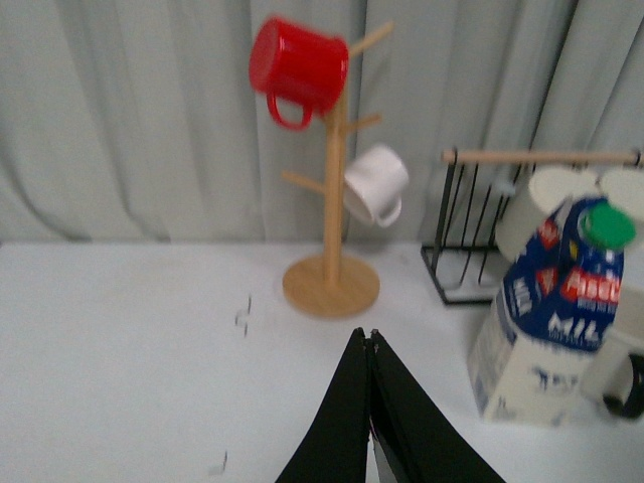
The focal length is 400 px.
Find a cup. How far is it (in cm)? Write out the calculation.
Position in the image: (298, 65)
Endpoints: (250, 61), (340, 92)
Span in the image = √((340 − 250)² + (92 − 61)²) = 95 px
True span ≈ 8.7 cm
Distance = focal length × true span / span in the image = 400 × 8.7 / 95 = 36.6 cm
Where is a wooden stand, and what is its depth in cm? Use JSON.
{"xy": [329, 284], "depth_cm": 51.4}
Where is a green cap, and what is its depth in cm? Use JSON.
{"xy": [607, 226], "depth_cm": 26.1}
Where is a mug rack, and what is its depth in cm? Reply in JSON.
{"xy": [468, 254], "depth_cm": 58.4}
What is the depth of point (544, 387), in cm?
31.5
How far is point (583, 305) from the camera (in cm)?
26.6
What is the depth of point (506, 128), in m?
0.514
